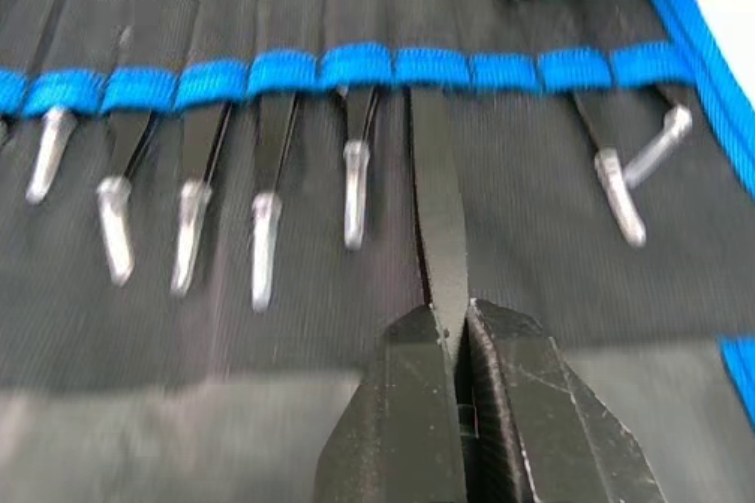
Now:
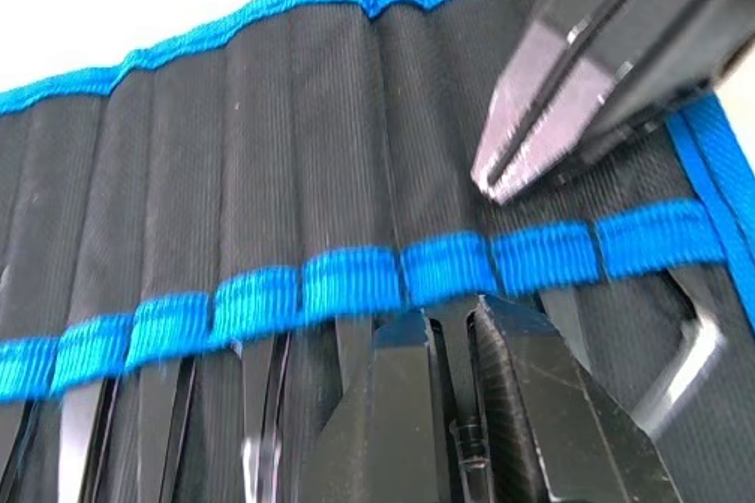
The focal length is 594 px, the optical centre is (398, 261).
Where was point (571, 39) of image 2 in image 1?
out of view
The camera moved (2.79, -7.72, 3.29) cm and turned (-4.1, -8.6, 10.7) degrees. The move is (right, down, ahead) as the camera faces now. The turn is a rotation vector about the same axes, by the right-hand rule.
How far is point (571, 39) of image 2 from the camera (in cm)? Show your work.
Match in image 1: out of view, so can't triangulate
Depth by eye ≈ 10.3 cm
